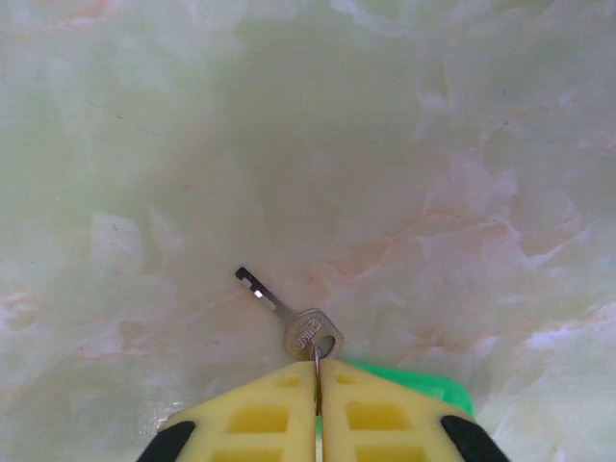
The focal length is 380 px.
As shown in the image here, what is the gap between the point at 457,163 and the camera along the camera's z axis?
0.342 ft

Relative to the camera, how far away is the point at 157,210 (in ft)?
0.324

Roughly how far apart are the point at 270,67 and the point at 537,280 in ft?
0.315

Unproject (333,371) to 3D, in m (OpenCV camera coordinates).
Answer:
(0.005, 0.031, 0.083)

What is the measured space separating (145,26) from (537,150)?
112 millimetres

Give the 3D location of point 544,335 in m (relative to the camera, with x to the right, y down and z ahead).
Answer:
(0.068, 0.030, 0.108)

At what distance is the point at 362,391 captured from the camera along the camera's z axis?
0.074 metres

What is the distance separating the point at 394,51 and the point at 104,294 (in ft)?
0.333

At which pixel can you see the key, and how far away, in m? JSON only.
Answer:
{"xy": [306, 334], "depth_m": 0.102}

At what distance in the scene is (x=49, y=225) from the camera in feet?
0.317

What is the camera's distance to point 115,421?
100 mm

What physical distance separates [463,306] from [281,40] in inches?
3.49

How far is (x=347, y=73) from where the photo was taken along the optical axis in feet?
0.331

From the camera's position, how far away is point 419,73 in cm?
10.2

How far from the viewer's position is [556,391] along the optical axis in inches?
4.30
